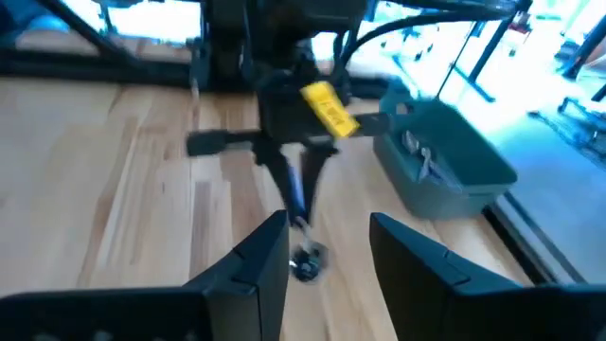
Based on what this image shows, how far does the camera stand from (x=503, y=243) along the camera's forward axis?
42.1 cm

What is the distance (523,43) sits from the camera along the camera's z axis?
12.479ft

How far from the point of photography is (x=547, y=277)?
14.76 inches

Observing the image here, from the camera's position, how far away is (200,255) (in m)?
0.326

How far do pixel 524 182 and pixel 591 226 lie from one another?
1.426ft

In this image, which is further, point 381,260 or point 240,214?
point 240,214

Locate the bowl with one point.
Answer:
[305,260]

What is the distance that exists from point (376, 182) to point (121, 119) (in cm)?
39.2

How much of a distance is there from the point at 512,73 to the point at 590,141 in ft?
4.098

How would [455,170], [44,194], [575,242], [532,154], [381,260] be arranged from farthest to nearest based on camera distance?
[532,154]
[575,242]
[455,170]
[44,194]
[381,260]

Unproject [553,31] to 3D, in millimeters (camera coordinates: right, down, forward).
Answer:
(3099, -1764, 3836)

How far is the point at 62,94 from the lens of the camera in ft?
1.534

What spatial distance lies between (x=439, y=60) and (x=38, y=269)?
152.19 inches

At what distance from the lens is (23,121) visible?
41.1 centimetres

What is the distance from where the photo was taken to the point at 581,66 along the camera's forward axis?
12.229 ft

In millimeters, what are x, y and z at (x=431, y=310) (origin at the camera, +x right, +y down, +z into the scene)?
(27, 30, 66)

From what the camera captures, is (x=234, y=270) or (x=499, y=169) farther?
(x=499, y=169)

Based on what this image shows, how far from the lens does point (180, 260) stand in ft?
1.041
